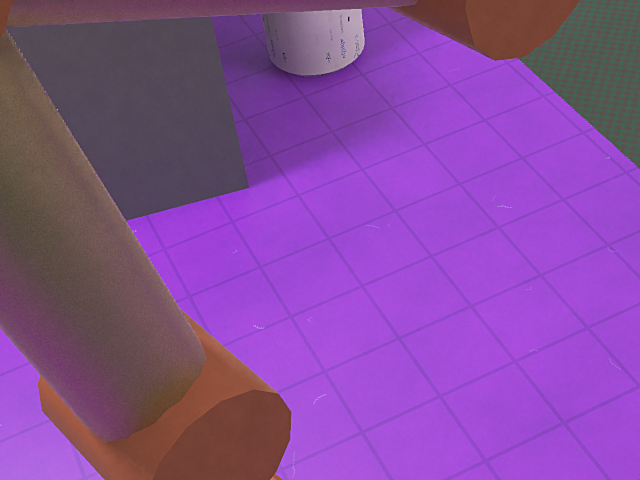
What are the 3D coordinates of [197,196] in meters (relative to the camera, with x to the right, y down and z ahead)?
(-0.095, -0.034, 0.846)

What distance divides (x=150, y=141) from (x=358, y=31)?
0.23m

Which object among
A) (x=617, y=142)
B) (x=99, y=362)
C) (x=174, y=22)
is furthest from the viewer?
(x=617, y=142)

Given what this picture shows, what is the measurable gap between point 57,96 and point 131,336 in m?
0.37

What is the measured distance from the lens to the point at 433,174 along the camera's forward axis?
0.84m

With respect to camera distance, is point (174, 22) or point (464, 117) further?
point (464, 117)

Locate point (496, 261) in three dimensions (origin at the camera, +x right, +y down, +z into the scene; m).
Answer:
(0.124, 0.015, 0.767)

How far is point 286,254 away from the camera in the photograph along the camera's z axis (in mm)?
797

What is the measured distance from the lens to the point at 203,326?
75.7 cm

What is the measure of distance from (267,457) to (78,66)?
34.8 cm

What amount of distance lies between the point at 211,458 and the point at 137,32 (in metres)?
0.36

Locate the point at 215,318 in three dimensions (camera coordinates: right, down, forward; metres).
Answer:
(-0.073, 0.055, 0.761)

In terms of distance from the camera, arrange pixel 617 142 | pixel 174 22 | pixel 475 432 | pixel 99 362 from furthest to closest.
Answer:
1. pixel 617 142
2. pixel 174 22
3. pixel 475 432
4. pixel 99 362

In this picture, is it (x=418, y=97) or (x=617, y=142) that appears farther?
(x=617, y=142)

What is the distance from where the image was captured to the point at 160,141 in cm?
80.2

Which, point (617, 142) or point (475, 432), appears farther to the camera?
point (617, 142)

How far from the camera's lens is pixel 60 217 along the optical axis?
1.230 feet

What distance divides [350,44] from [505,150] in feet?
0.57

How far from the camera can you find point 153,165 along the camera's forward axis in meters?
0.81

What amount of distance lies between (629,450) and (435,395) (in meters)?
0.12

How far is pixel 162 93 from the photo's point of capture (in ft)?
2.54

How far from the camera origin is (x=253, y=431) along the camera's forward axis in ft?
1.62

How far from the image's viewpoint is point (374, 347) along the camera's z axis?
72.6cm
